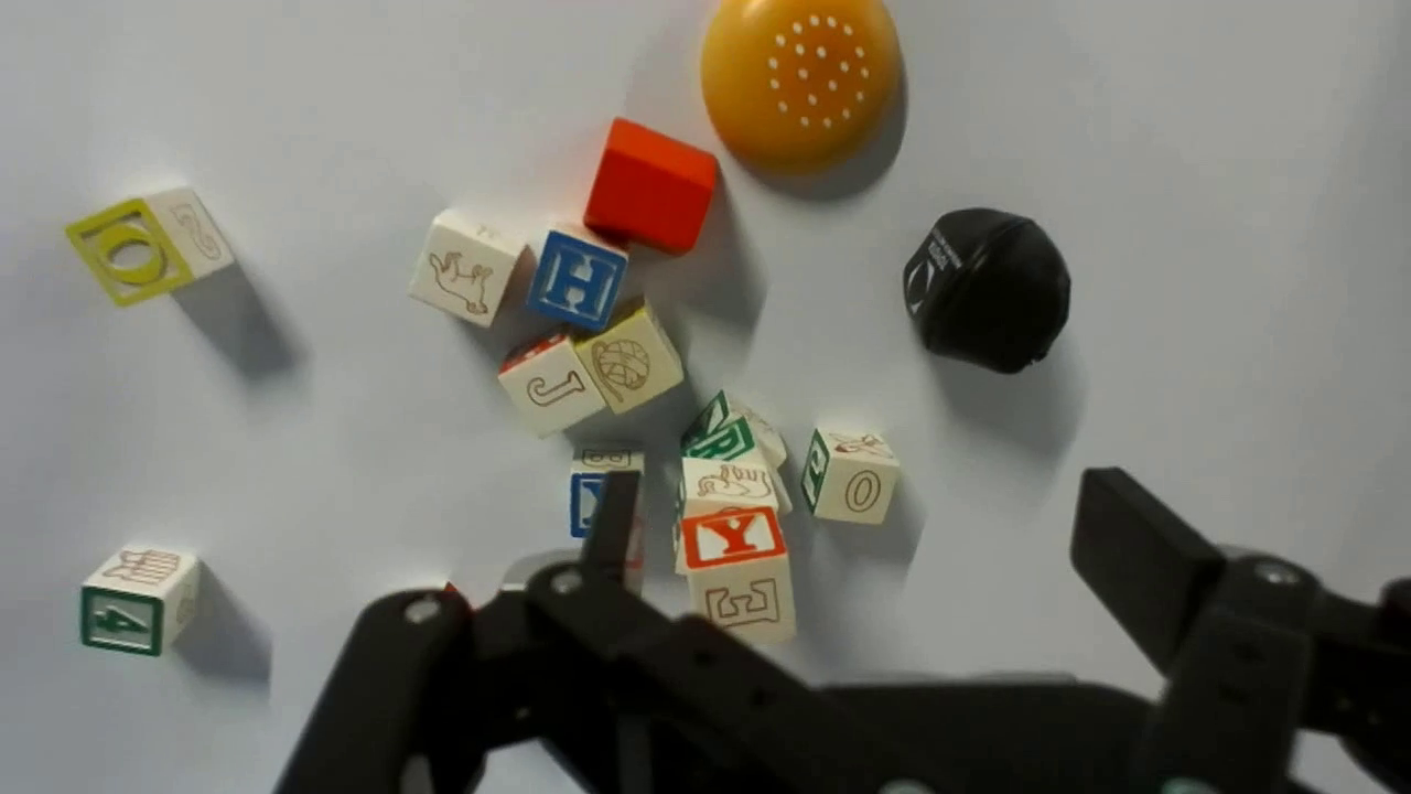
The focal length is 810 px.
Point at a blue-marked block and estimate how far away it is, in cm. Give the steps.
Location: (580, 271)
Endpoints: (564, 320), (593, 234)
Apparent size = √((593 - 564)² + (320 - 234)²) = 91 px
Real size ≈ 3.2 cm
Depth = focal length × real size / apparent size = 810 × 3.2 / 91 = 28.5 cm
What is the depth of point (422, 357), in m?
0.321
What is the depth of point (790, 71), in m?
0.273
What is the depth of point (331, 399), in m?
0.325
